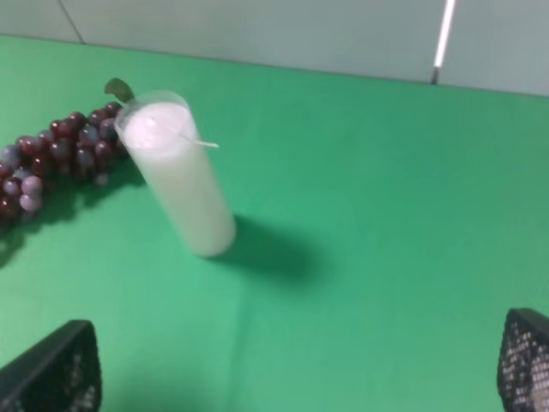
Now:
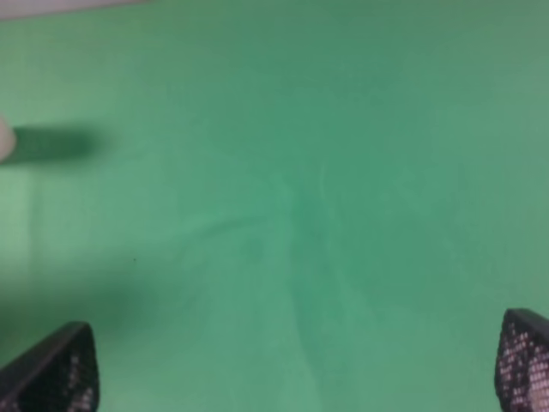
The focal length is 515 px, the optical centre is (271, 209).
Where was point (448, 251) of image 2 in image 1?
out of view
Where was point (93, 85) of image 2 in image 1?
[320, 177]
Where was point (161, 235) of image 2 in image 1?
out of view
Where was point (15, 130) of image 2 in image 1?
[234, 215]
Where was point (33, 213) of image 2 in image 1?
[238, 334]
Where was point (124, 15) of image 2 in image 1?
[368, 86]
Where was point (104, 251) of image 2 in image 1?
out of view
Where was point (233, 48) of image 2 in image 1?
[490, 169]
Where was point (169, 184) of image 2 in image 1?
[386, 347]
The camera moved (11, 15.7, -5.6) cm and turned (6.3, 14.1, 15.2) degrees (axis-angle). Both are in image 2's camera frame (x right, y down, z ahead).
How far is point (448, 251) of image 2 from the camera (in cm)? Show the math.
In image 1: out of view, so can't triangulate
Depth by eye: about 39.2 cm
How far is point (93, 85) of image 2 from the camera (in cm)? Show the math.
In image 1: (320, 177)
Lens distortion: small
Corrected for the turn = (320, 177) rotated by (-6.3, -14.1, -15.2) degrees = (191, 238)
Disparity in y = 238 - 85 = 153 px
Pixels from centre = 238 - 209 = 29 px
Depth = (focal length * move down - pixels from centre * move ahead) / disparity = (515 * 15.7 - 29 * (-5.6)) / 153 = (8085.5 - (-162.4)) / 153 = 8247.9 / 153 = 53.9 cm
